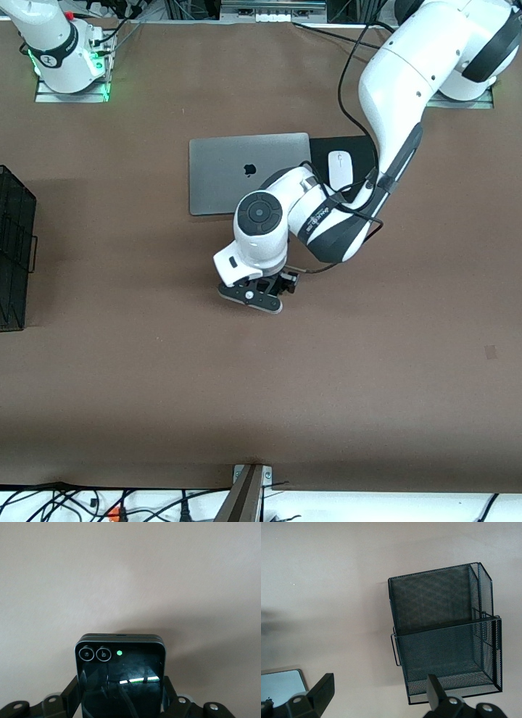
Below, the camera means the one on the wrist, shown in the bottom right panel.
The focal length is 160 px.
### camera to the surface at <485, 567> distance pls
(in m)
0.476 m or so.

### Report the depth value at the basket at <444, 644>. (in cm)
53.3 cm.

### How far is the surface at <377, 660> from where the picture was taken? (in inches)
22.0 in.

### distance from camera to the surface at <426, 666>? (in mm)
That's 553 mm.

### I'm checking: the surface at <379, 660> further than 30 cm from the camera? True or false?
True

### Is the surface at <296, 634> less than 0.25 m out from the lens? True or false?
False

